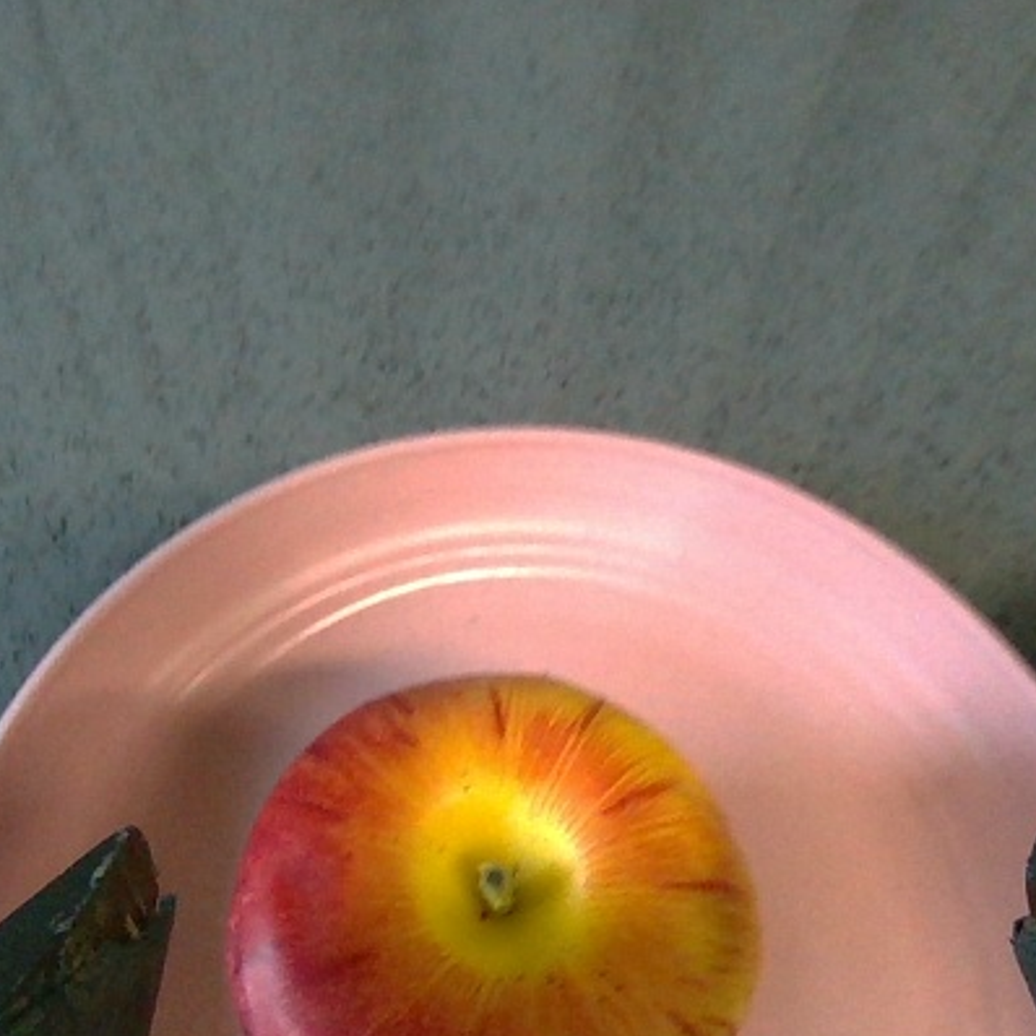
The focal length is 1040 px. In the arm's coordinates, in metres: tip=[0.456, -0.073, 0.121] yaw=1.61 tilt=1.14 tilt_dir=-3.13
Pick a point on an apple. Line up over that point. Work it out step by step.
Apple: at (495, 943)
Where the gripper would land: (542, 923)
Error right in the image ≈ -0.005 m
Error up in the image ≈ -0.003 m
Image right, in the arm's axes = (cos(yaw), sin(yaw)) = (cos(1.61), sin(1.61)) = (-0.039, 0.999)
Image up, in the arm's axes = (-sin(yaw), cos(yaw)) = (-0.999, -0.039)
Move = error right × image right + error up × image up = -0.005 × (-0.039, 0.999) + (-0.003) × (-0.999, -0.039) = (0.003, -0.005) m
Goal = tip + move = (0.456, -0.073) + (0.003, -0.005) = (0.459, -0.078) m
Length of the move = √(0.003² + (-0.005)²) = 0.006 m
Lined up already (within 0.02 m)? 0.006 < 0.02, so yes
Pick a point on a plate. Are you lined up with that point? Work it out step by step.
Plate: at (821, 769)
Where the gripper would land: (542, 923)
Error right in the image ≈ 0.063 m
Error up in the image ≈ 0.052 m
Image right, in the arm's axes = (cos(yaw), sin(yaw)) = (cos(1.61), sin(1.61)) = (-0.039, 0.999)
Image up, in the arm's axes = (-sin(yaw), cos(yaw)) = (-0.999, -0.039)
Move = error right × image right + error up × image up = 0.063 × (-0.039, 0.999) + 0.052 × (-0.999, -0.039) = (-0.054, 0.061) m
Goal = tip + move = (0.456, -0.073) + (-0.054, 0.061) = (0.402, -0.012) m
Length of the move = √((-0.054)² + 0.061²) = 0.081 m
Lined up (within 0.02 m)? 0.081 ≥ 0.02, so no
